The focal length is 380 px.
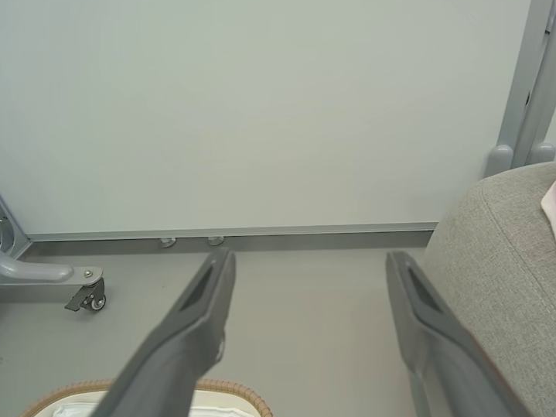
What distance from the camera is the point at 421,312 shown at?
0.266 ft

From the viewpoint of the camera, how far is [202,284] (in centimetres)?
9.7

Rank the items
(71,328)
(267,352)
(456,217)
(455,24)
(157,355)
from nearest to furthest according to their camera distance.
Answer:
(157,355) < (456,217) < (455,24) < (267,352) < (71,328)

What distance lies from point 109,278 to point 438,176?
701mm

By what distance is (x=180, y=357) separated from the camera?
0.075 meters

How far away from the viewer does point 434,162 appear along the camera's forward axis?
2.174 feet

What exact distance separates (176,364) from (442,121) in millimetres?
644

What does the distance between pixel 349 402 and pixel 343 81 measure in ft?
1.598

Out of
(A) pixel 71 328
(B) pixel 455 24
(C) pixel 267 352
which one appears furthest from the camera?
(A) pixel 71 328

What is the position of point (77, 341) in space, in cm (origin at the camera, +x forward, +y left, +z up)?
(68.6, 36.3, -24.2)

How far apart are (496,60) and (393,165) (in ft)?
0.726

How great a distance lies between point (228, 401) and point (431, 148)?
0.511 meters

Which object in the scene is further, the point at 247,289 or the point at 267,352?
the point at 247,289

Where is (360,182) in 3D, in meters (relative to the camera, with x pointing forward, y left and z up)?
(0.700, -0.154, 0.047)

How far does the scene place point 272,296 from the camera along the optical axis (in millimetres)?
724

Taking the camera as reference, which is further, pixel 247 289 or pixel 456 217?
pixel 247 289

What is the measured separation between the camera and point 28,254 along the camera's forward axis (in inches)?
36.18

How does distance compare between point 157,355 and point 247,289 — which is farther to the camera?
point 247,289

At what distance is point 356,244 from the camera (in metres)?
0.821

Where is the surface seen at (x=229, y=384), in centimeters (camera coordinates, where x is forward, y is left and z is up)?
(41.4, 5.4, -19.7)

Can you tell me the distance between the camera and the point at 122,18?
0.578 meters

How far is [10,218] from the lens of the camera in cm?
80.9
